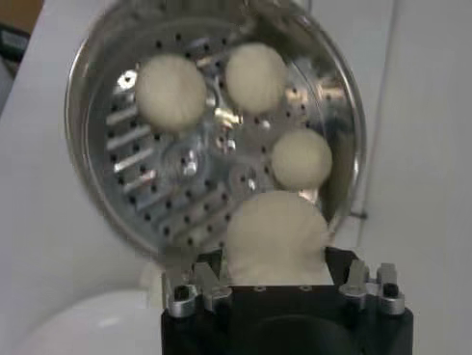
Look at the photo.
Do you know how wide the round bun at (256, 70) is? Roughly is fine. Say it as you would aloud. -> Seven centimetres.
